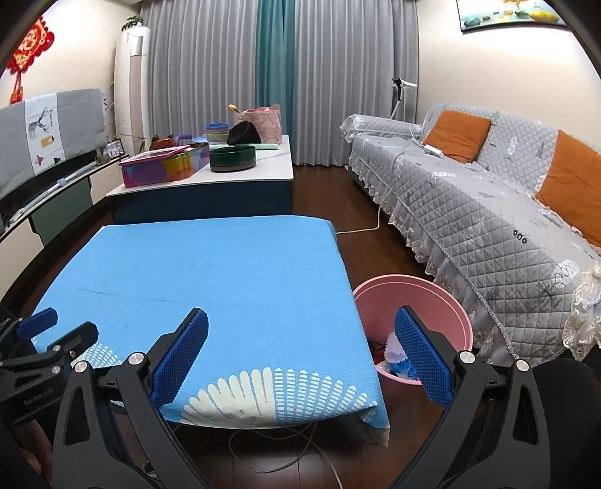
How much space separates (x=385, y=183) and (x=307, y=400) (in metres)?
1.15

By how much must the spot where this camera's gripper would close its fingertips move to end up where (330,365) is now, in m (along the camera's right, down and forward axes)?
(0.036, 0.108, 0.125)

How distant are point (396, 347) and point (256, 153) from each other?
825mm

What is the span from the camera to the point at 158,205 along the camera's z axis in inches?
21.72

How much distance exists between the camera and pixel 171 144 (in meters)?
0.62

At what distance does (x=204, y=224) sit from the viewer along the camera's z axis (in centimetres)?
55.0

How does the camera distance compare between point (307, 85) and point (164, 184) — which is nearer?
point (164, 184)

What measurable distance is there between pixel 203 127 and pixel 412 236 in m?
2.19

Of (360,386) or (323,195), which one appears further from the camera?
(323,195)

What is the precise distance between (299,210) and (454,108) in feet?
4.78

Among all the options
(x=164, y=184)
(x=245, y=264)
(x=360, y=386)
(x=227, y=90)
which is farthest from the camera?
(x=227, y=90)

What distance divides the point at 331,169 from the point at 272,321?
2.19 metres

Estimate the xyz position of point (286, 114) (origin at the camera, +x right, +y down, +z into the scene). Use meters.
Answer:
(-0.139, -1.301, 2.005)

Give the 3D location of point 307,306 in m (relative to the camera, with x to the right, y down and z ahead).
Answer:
(0.011, 0.088, 0.338)

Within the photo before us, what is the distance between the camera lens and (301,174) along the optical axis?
2090 mm

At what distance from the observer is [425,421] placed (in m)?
0.39

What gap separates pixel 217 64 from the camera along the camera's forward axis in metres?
1.65

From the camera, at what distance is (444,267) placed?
67.9cm

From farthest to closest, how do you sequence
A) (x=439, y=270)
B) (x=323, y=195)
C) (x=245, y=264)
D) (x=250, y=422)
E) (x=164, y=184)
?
(x=323, y=195) → (x=439, y=270) → (x=164, y=184) → (x=245, y=264) → (x=250, y=422)

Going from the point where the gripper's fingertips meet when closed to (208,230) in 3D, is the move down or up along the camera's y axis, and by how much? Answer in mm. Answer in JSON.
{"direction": "up", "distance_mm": 78}

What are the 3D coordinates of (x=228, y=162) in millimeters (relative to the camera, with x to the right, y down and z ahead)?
(-199, -236, 592)

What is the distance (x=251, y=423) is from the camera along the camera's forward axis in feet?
0.66

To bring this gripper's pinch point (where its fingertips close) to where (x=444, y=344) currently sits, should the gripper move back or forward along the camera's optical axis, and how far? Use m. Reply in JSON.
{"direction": "back", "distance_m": 0.055}

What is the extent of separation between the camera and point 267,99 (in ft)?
6.22

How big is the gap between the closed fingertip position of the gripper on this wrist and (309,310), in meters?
0.21

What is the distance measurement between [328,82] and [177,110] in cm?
157.6

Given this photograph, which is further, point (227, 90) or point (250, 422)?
point (227, 90)
